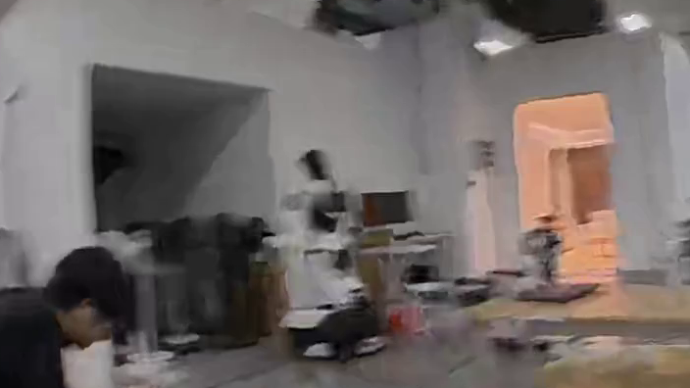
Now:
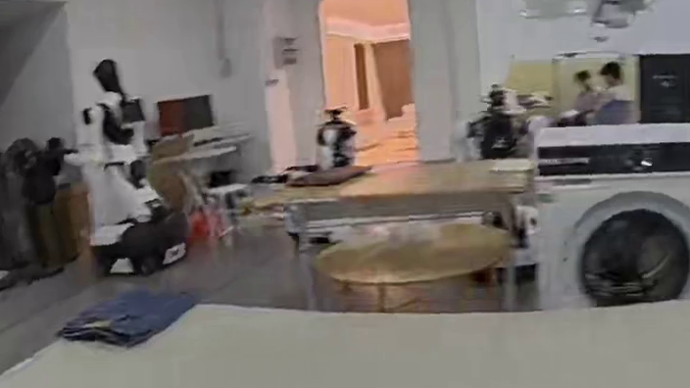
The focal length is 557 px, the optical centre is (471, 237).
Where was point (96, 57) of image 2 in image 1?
[302, 146]
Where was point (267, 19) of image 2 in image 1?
[465, 121]
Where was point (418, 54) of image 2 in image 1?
[613, 162]
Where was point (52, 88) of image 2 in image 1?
[254, 169]
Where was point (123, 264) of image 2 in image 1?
[320, 348]
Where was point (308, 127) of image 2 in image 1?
[510, 232]
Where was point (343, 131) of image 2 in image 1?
[549, 240]
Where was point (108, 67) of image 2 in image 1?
[315, 156]
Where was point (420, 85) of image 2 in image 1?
[618, 194]
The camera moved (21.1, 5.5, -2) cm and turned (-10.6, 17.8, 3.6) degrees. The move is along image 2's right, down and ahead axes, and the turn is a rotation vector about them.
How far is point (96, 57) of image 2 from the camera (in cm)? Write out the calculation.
Same point in image 1: (302, 146)
Lens distortion: too large to triangulate
Estimated depth ~ 429.6 cm
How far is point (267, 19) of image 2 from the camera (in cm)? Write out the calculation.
Same point in image 1: (465, 121)
Lens distortion: too large to triangulate
Estimated depth ~ 585.1 cm
